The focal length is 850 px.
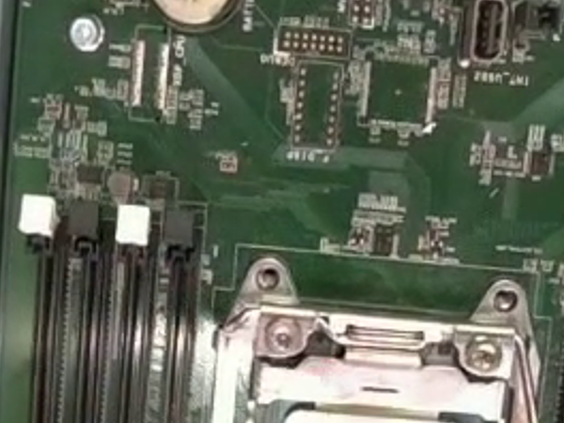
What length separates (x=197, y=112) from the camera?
0.20 m

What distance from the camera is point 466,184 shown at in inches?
7.78

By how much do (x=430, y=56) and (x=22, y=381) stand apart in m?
0.12

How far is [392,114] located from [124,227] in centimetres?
6.6

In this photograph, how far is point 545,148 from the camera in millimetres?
196

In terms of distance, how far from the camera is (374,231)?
0.655ft

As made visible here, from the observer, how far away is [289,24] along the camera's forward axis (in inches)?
7.62

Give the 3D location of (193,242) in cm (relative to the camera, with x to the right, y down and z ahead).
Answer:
(-1.9, 0.6, 18.3)

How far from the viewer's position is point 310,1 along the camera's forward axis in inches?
7.59

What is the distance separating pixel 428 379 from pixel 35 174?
0.339 feet

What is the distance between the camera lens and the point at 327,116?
0.644 feet

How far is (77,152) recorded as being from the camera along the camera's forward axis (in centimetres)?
20.0

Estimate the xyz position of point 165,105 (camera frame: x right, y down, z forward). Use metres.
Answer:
(-0.027, -0.025, 0.197)

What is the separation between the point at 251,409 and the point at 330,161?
61 mm

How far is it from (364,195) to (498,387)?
55 millimetres

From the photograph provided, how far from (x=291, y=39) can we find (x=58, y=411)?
0.341 ft

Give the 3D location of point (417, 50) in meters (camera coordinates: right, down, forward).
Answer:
(0.032, -0.038, 0.194)

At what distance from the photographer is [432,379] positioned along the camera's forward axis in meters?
0.20
